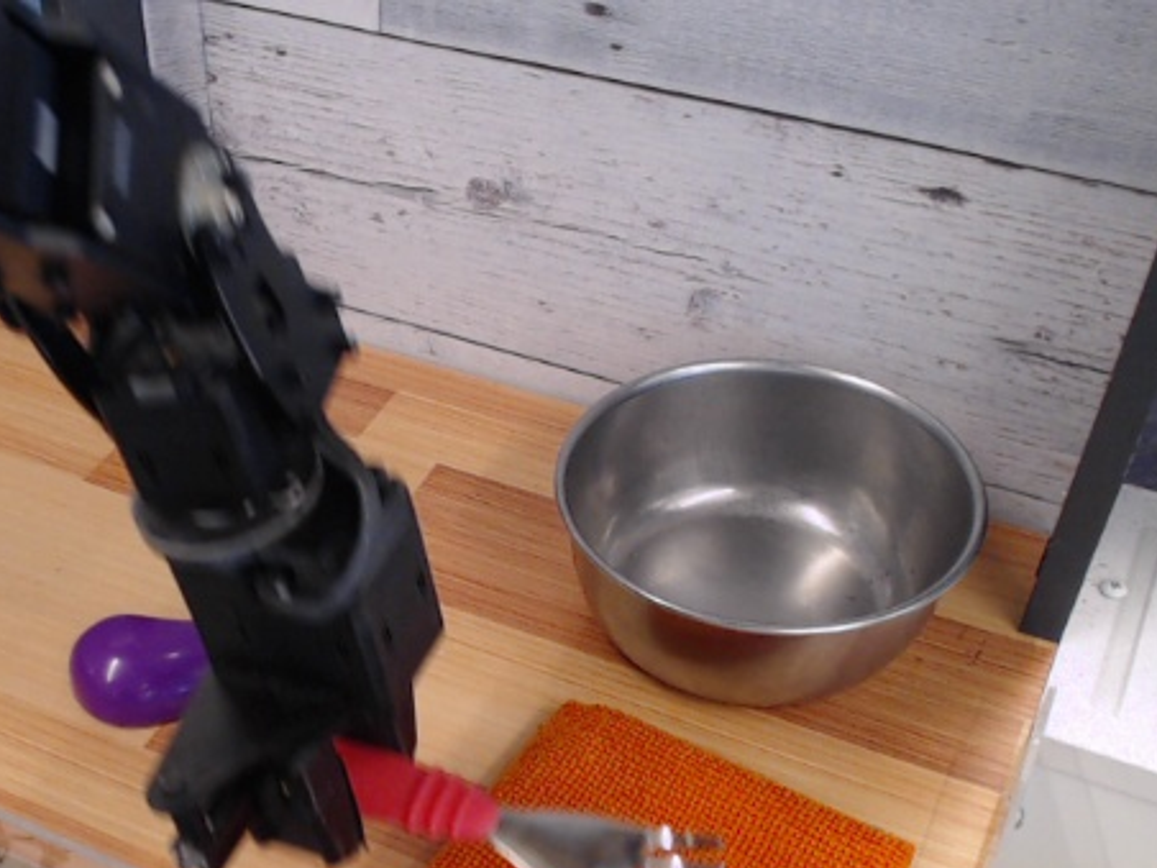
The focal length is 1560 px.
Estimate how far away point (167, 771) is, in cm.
32.6
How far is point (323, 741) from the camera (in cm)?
34.8
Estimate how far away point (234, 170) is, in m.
0.27
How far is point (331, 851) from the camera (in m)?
0.37
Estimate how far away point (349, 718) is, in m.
0.40
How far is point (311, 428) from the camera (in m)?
0.30
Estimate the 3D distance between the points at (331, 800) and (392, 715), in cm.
3.6
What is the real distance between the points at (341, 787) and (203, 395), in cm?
11.3
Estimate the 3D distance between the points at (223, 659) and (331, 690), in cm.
2.7
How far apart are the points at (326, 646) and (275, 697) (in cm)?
2.1
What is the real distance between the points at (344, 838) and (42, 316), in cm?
14.6
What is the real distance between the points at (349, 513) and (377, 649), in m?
0.03
